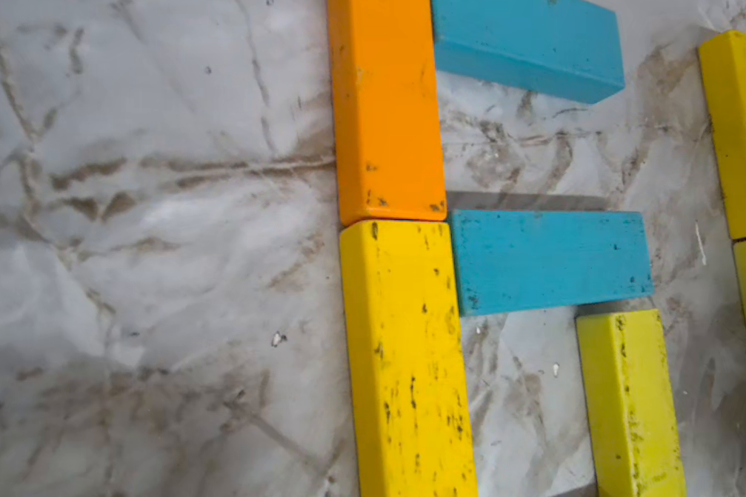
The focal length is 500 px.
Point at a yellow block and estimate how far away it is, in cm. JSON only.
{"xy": [398, 282], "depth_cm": 13.2}
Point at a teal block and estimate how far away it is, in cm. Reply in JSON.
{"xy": [522, 35], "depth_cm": 16.6}
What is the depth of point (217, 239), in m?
0.13
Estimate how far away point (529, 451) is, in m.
0.17
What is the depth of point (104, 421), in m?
0.11
